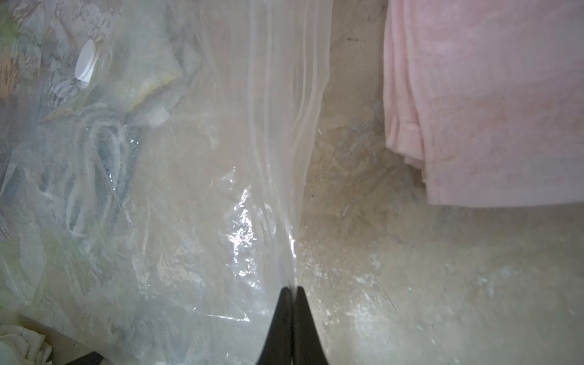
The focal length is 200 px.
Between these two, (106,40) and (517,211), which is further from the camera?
(106,40)

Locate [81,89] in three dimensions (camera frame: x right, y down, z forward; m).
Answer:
(-0.256, -0.107, 0.251)

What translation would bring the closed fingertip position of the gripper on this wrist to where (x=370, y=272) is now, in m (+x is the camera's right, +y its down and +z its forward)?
(0.059, 0.011, 0.056)

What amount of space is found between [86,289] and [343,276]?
0.368 m

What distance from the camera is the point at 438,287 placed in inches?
5.32

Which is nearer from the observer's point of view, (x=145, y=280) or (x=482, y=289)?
(x=482, y=289)

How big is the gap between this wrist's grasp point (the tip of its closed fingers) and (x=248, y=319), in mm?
123

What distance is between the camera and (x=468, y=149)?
0.349 feet

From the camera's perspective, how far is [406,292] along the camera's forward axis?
14.2cm

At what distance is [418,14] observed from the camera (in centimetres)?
12.3

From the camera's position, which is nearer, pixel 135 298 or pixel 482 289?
pixel 482 289

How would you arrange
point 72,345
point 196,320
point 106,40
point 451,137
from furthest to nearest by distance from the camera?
point 72,345 → point 106,40 → point 196,320 → point 451,137

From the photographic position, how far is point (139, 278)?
0.820 feet

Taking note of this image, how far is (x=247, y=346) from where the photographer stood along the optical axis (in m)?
0.189

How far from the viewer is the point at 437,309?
0.443ft

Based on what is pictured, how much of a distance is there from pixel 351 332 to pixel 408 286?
2.13 inches

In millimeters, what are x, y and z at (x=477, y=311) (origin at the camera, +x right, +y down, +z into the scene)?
(117, 75, 127)

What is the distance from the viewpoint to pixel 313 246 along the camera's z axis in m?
0.168

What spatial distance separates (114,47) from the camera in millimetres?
229

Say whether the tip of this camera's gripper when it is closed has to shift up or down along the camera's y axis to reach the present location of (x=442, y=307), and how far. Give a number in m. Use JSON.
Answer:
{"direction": "down", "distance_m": 0.026}

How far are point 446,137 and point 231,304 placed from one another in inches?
8.35

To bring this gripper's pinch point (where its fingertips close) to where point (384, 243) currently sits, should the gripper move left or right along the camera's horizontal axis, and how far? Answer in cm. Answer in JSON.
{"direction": "right", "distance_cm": 6.8}

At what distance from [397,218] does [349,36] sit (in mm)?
137

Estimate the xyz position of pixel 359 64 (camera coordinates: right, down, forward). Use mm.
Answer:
(54, -86, 159)

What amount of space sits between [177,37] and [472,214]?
0.283 metres

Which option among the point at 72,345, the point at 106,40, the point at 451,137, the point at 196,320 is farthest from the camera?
the point at 72,345

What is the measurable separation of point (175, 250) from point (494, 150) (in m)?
0.275
